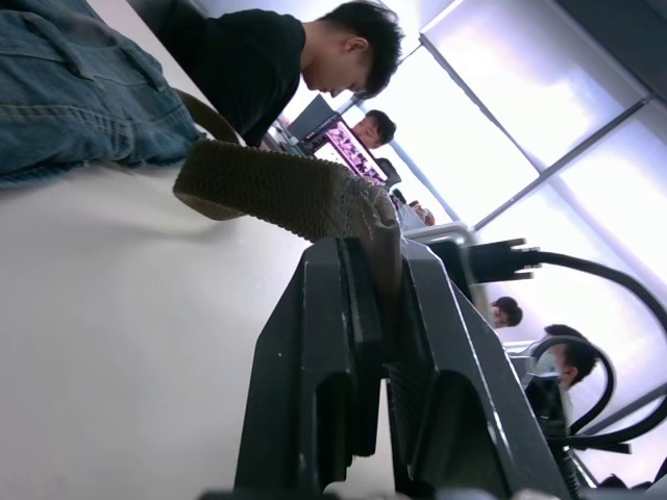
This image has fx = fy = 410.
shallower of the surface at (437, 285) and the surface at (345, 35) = The surface at (437, 285).
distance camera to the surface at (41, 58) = 27cm.
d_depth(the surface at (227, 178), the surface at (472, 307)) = 6cm.
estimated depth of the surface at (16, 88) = 23cm.
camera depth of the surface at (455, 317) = 6cm.
